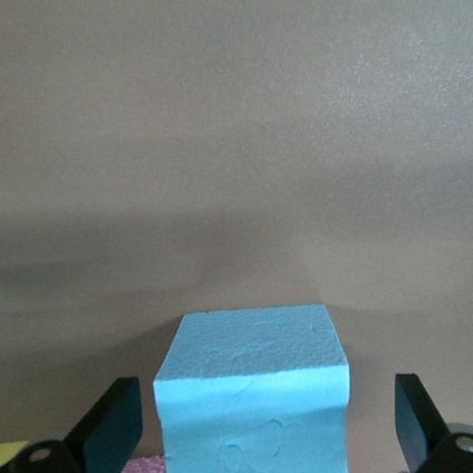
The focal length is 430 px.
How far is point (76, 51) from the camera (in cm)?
16.5
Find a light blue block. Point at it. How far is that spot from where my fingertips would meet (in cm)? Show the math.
Where the fingertips would meet: pixel (268, 383), depth: about 16.4 cm
Light blue block: pixel (251, 385), depth: about 13.0 cm
Forward = object depth - fingertip depth = 13.0 - 16.4 = -3.4 cm
Right of the fingertips: about -0.3 cm
Down from the fingertips: about -1.2 cm
Distance = sqrt(forward^2 + right^2 + down^2) = sqrt((-3.4)^2 + (-0.3)^2 + (-1.2)^2) = 3.6 cm
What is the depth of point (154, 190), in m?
0.17
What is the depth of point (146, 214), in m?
0.18
